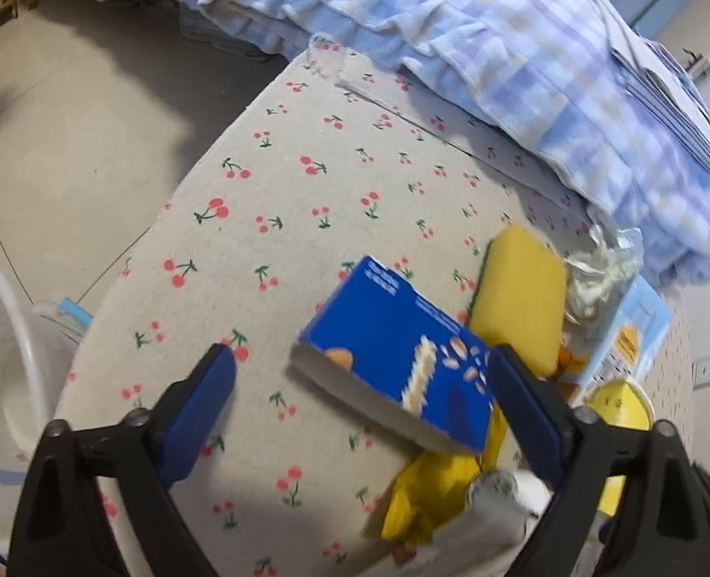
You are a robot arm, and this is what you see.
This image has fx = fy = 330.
> Range to point 111,398?
About 10.7 cm from the camera.
> is the camera less than 20 cm away from point 184,145
no
> Depth of point 628,157 from the viewer?
Maybe 19.3 cm.
> Check: point 340,380 nearer than 7.9 cm to camera?
no
> How far off is point 224,1 from whoever took this picture?
23.8 cm or so.
